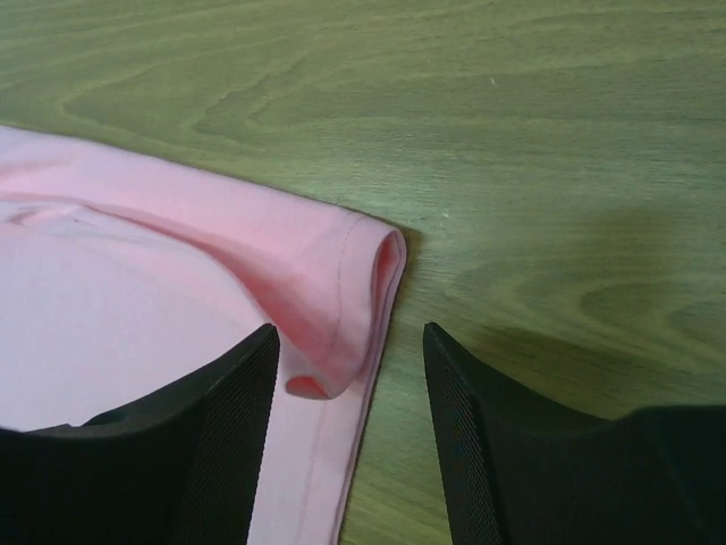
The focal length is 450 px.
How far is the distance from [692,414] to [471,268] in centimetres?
13.9

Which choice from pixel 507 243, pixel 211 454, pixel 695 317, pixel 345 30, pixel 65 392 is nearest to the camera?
pixel 211 454

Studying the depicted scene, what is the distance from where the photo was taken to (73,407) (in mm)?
303

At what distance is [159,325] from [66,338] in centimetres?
10.0

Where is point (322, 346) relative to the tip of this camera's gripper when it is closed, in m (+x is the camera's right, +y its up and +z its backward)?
(-0.013, -0.011, -0.042)

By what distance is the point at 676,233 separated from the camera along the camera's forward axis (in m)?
0.140

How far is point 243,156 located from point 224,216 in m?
0.032

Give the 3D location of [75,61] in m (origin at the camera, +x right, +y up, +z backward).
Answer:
(-0.193, 0.142, -0.295)

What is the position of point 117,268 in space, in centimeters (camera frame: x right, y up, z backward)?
(-15.3, 0.5, -27.5)

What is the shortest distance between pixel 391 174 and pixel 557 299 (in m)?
0.081

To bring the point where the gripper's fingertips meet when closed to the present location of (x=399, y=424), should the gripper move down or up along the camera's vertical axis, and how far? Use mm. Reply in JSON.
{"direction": "down", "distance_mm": 43}

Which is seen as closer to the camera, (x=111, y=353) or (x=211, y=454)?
(x=211, y=454)

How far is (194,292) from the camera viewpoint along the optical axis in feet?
0.793

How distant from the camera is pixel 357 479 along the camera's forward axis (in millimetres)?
197

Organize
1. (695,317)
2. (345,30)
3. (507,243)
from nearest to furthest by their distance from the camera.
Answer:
1. (695,317)
2. (507,243)
3. (345,30)

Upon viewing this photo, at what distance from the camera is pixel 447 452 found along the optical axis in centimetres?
10.9

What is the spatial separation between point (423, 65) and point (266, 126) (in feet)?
0.271

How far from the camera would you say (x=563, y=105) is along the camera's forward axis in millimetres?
155

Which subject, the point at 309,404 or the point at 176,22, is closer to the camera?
the point at 309,404

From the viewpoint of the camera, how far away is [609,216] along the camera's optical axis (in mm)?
149

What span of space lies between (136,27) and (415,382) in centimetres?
26.0

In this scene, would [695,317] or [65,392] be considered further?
[65,392]

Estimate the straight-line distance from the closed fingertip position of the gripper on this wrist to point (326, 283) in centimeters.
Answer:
4.9

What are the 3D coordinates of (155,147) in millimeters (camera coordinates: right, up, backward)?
(-121, 74, -257)

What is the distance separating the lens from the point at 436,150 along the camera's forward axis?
17.7 cm

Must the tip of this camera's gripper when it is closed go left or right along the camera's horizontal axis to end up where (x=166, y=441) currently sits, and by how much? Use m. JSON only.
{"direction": "left", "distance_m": 0.025}

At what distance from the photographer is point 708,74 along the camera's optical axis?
0.135m
